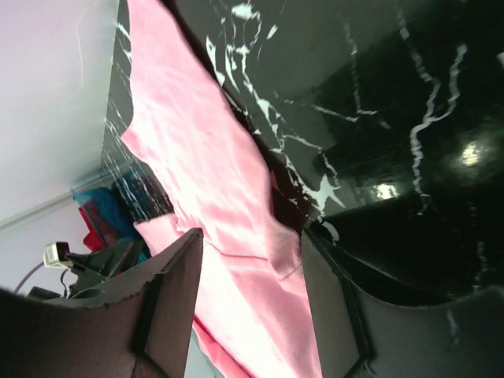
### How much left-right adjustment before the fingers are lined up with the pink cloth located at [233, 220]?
Looks like 1.2 cm to the left.

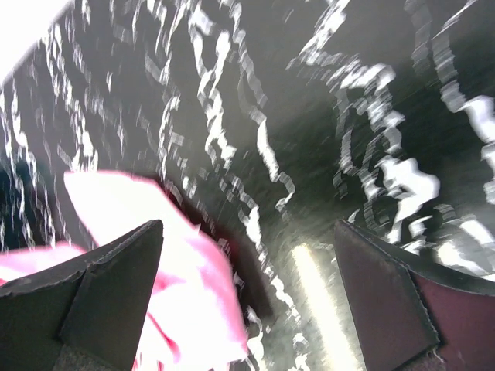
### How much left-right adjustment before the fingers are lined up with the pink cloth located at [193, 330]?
Looks like 4.5 cm to the left.

